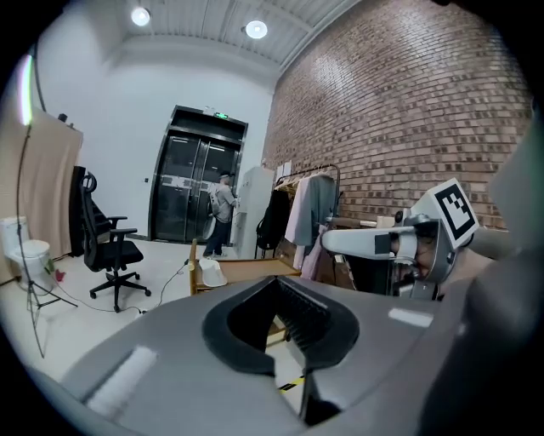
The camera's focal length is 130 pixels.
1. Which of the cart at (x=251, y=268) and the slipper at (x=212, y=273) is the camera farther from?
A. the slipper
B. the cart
B. the cart
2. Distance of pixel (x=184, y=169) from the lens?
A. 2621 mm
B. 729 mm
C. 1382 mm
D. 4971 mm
A. 2621 mm
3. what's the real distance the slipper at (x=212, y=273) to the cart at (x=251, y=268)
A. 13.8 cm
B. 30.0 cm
B. 30.0 cm
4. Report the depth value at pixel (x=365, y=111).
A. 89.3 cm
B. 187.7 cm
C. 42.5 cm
A. 89.3 cm
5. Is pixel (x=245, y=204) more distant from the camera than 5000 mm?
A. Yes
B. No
B. No
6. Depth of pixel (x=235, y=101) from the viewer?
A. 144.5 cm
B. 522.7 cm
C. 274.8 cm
C. 274.8 cm
